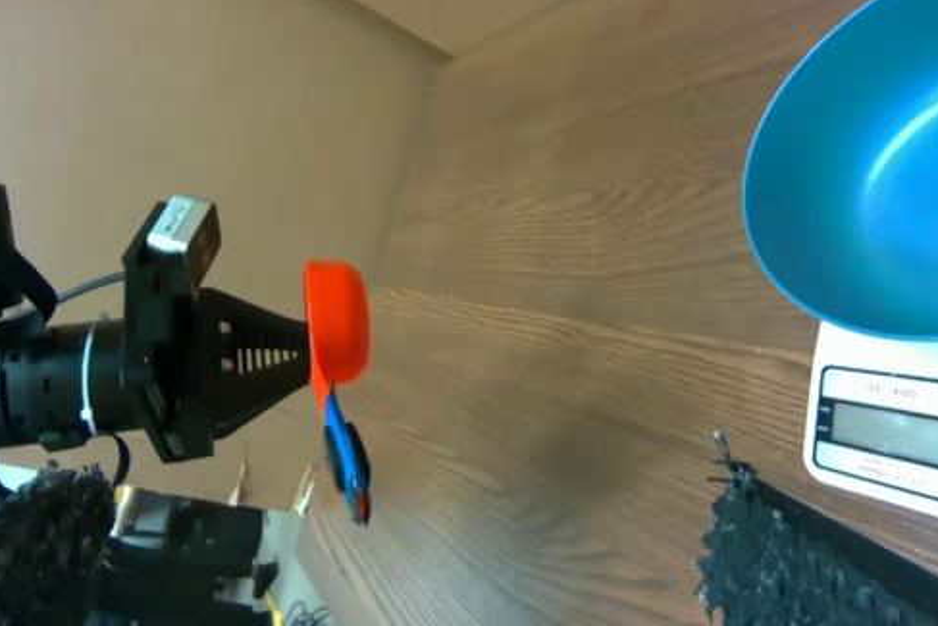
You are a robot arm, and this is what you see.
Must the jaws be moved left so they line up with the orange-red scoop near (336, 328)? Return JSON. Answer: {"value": true}
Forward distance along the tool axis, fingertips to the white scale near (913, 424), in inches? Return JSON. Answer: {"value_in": 6.7}
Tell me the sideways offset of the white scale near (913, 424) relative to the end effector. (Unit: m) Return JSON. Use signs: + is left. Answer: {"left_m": -0.237}
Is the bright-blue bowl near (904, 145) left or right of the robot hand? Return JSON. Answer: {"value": "right"}
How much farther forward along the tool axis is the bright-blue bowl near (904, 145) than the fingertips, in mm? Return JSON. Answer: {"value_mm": 244}
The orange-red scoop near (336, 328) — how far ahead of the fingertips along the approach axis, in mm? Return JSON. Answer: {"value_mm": 178}
